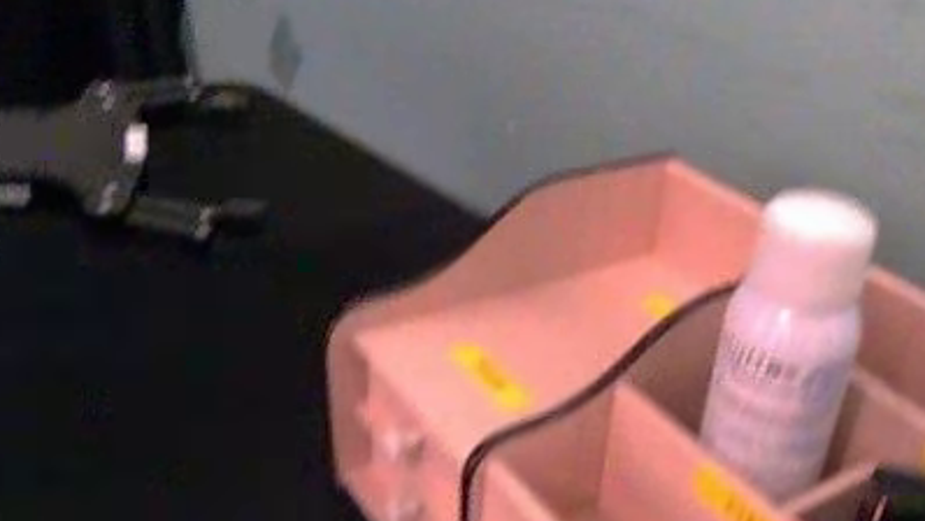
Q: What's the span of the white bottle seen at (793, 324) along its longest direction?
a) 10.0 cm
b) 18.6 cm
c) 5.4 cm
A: a
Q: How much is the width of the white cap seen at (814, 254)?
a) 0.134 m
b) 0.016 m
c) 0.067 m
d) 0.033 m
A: d
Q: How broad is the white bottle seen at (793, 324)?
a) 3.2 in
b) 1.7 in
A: b
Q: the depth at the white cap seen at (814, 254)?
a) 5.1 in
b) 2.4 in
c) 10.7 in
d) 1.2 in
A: c
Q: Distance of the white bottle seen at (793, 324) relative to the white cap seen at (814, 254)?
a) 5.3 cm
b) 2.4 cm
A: b
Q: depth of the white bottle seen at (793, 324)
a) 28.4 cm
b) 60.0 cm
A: a
